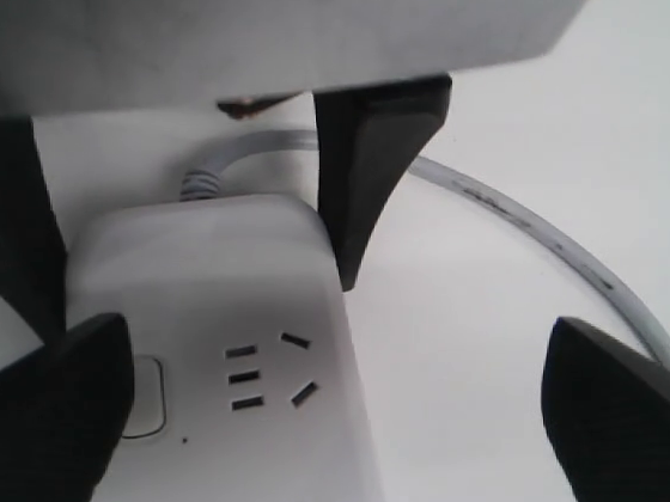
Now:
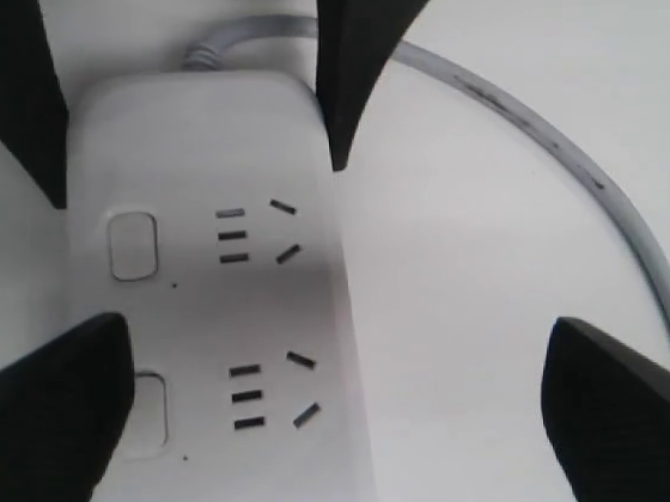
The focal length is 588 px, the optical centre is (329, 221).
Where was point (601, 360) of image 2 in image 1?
on the gripper
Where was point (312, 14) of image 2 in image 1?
[310, 128]
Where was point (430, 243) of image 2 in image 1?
[442, 356]
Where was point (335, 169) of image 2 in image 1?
[344, 289]
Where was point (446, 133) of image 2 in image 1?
[449, 239]
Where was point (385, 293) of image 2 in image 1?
[401, 415]
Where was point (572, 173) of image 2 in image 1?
[578, 273]
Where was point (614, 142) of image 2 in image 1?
[615, 239]
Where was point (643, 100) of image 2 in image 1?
[638, 195]
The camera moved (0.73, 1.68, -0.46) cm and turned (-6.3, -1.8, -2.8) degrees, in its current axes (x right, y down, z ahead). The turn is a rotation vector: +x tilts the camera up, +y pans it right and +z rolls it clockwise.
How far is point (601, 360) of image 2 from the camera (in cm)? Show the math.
Same point in image 1: it moves with the camera, so can't triangulate
Depth: about 9.9 cm
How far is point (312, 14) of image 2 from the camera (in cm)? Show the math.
Same point in image 1: (310, 128)
Lens distortion: small
Corrected for the turn = (310, 128) rotated by (6.3, 1.8, 2.8) degrees = (335, 60)
Disparity in y = 60 - 14 = 46 px
Pixels from centre = 60 - 221 = -161 px
Depth = (focal length * move down - pixels from centre * move ahead) / disparity = (588 * 1.68 - (-161) * (-0.46)) / 46 = (987.84 - 74.06) / 46 = 913.78 / 46 = 19.9 cm
